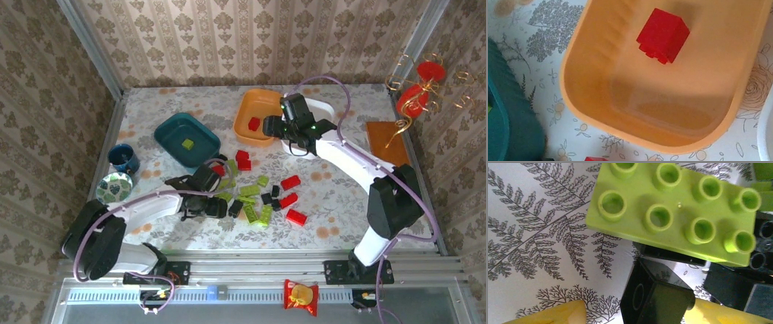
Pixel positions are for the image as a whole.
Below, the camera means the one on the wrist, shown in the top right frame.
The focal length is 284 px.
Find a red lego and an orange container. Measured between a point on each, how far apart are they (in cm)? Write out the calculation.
Red lego: at (663, 35), depth ≈ 26.7 cm
Orange container: at (584, 52), depth ≈ 27.3 cm
Gap in the image plane ≈ 7.7 cm
Depth gap = 27.3 − 26.7 = 0.6 cm
Distance = √(gap in the image plane² + depth gap²) = √(7.7² + 0.6²) = 7.7 cm
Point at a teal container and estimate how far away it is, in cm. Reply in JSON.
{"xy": [509, 125], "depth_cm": 26.0}
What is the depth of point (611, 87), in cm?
30.5
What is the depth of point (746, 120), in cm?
25.5
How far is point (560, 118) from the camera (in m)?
0.32
